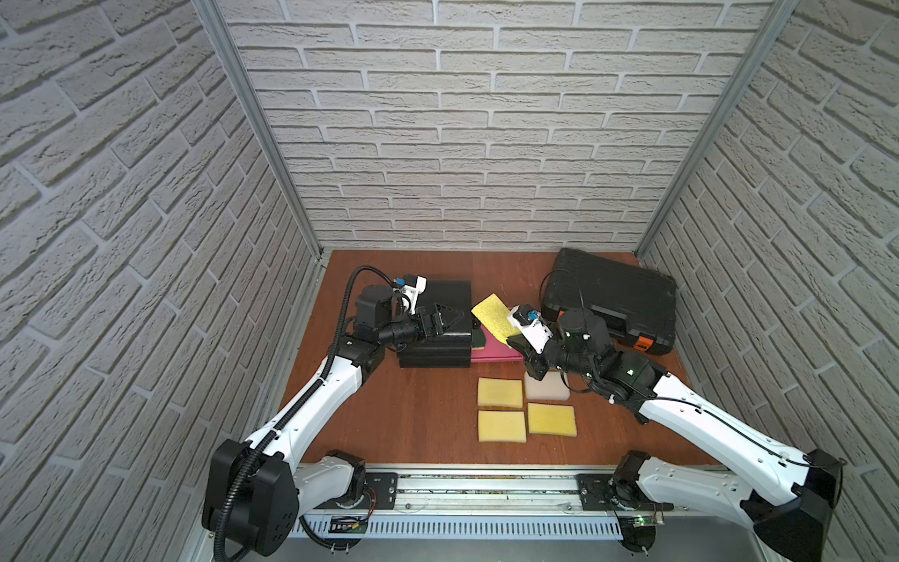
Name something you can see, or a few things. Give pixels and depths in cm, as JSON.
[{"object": "green wavy scouring sponge", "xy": [478, 343], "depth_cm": 96.1}]
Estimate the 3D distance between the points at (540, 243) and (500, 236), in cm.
15.5
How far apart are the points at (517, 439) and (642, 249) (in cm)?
83.7
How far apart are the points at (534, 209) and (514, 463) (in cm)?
77.0
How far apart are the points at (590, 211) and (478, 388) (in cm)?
68.5
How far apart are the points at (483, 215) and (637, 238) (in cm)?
57.6
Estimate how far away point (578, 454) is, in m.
0.815
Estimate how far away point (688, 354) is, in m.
1.020
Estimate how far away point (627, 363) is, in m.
0.529
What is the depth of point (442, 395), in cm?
90.1
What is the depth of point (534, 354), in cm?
62.4
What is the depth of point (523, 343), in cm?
66.0
